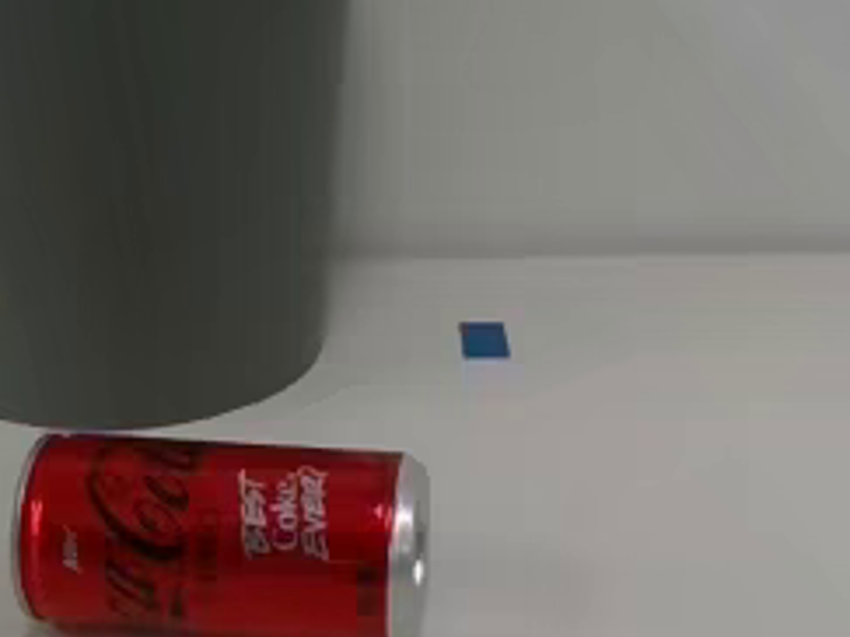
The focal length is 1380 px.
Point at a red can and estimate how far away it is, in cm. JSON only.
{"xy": [92, 533], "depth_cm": 35.4}
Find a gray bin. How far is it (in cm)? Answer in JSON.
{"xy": [96, 50], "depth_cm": 42.5}
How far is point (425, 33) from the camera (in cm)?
61.1
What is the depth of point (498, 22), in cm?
61.1
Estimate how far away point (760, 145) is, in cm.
64.4
